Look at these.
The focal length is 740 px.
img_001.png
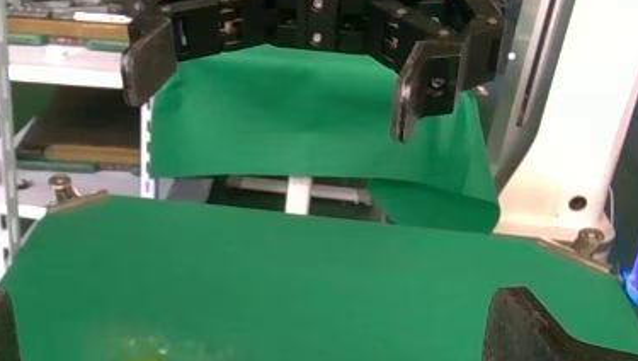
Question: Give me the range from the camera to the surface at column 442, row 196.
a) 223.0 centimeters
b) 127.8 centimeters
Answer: b)

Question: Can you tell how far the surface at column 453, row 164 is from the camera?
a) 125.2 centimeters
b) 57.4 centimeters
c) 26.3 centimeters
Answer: a)

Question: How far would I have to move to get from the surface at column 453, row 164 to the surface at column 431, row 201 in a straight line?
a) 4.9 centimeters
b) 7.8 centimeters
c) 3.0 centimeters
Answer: b)

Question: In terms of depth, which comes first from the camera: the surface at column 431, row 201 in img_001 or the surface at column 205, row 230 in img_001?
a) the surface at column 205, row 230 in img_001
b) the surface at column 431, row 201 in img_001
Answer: a)

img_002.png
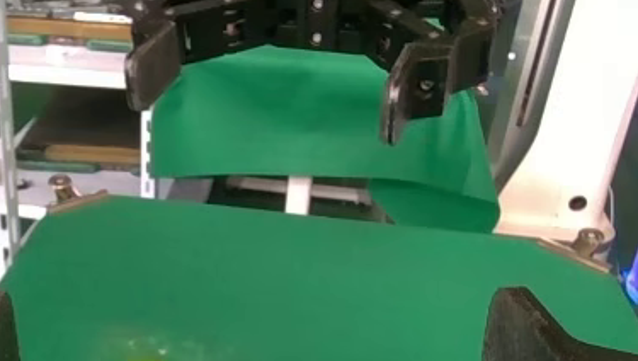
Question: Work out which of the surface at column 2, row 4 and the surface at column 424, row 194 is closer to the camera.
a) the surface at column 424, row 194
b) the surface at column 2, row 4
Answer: b)

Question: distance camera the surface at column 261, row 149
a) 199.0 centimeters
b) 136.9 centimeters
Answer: b)

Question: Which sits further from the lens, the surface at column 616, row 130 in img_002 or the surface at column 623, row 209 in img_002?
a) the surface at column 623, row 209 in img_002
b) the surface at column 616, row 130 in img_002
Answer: a)

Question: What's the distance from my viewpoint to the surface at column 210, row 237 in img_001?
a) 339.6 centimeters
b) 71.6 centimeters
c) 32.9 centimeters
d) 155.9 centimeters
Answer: b)

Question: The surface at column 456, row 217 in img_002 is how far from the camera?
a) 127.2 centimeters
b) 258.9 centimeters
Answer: a)

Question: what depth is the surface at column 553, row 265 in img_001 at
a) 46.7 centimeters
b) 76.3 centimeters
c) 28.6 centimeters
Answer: b)

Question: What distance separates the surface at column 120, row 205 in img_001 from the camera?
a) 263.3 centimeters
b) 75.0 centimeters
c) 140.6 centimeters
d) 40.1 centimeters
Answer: b)

